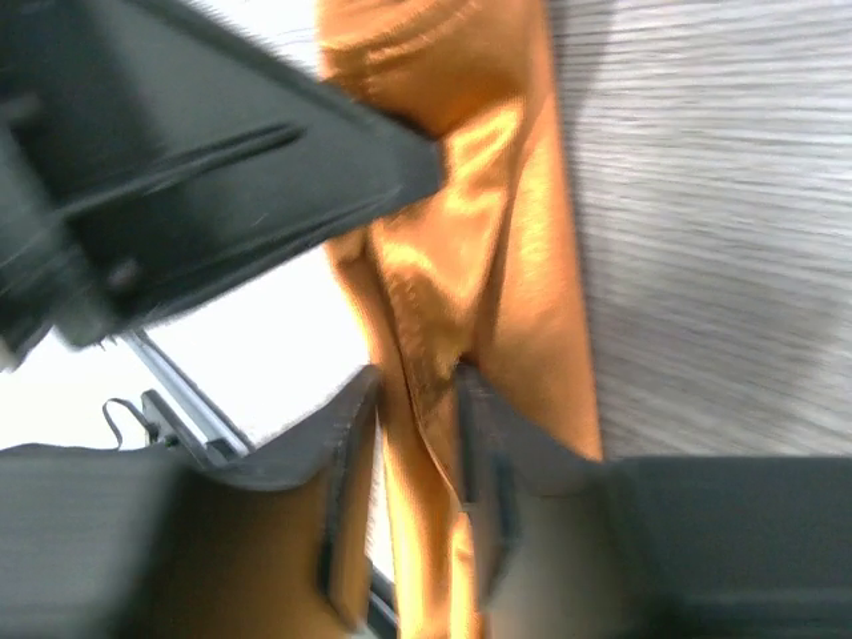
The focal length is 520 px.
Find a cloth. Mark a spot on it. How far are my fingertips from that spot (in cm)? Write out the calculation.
Where the fingertips would meet: pixel (418, 381), depth ≈ 14.9 cm
Cloth: pixel (469, 276), depth ≈ 14.2 cm
Ahead = object depth - fingertip depth = 14.2 - 14.9 = -0.7 cm
Right of the fingertips ≈ 1.4 cm
Down from the fingertips ≈ -3.0 cm
Total distance = sqrt(ahead^2 + right^2 + down^2) = sqrt((-0.7)^2 + 1.4^2 + (-3.0)^2) = 3.4 cm
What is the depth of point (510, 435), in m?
0.09
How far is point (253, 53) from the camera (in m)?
0.10
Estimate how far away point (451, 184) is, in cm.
14.0
